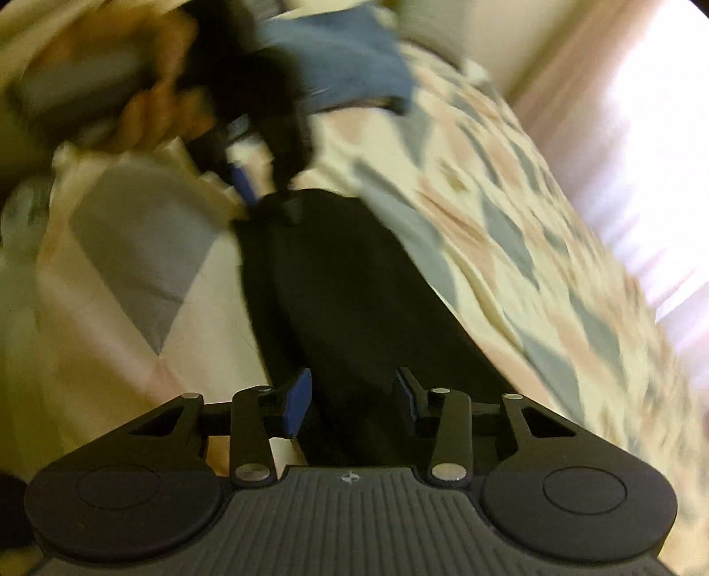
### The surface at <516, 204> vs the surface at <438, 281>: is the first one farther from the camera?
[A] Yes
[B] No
[A] Yes

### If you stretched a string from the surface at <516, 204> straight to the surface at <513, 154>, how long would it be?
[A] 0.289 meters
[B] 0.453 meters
[A] 0.289 meters

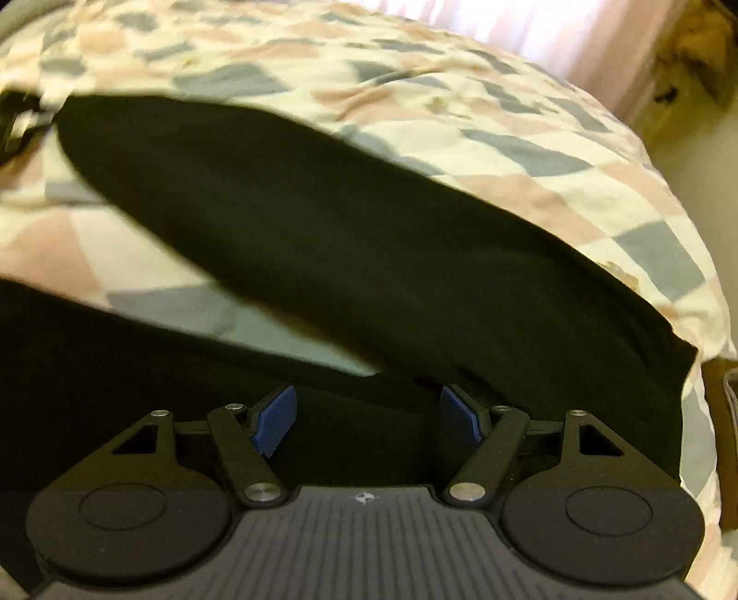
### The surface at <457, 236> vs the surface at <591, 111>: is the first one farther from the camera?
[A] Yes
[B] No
[B] No

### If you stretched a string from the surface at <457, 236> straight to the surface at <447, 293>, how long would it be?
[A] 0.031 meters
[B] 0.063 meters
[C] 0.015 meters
[B] 0.063 meters

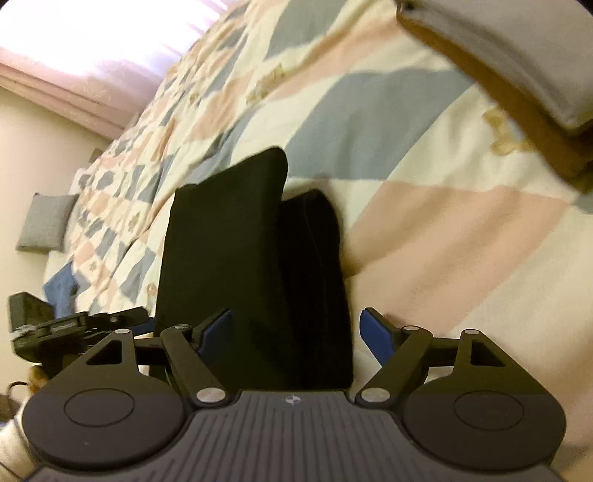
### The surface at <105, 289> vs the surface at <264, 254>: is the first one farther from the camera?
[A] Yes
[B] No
[A] Yes

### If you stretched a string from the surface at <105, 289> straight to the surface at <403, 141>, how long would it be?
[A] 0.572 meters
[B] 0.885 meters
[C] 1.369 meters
[B] 0.885 meters

